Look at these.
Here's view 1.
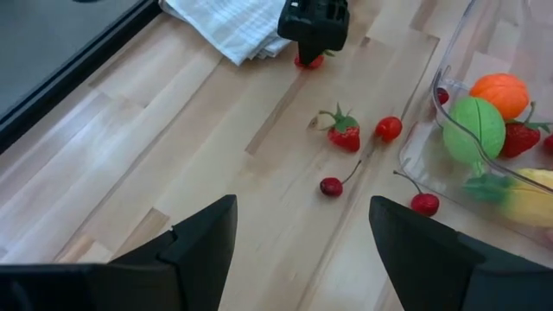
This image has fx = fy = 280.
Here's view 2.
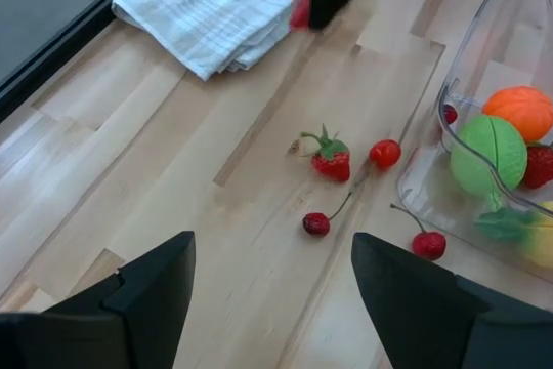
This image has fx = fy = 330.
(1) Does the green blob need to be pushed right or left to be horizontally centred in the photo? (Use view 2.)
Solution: Left
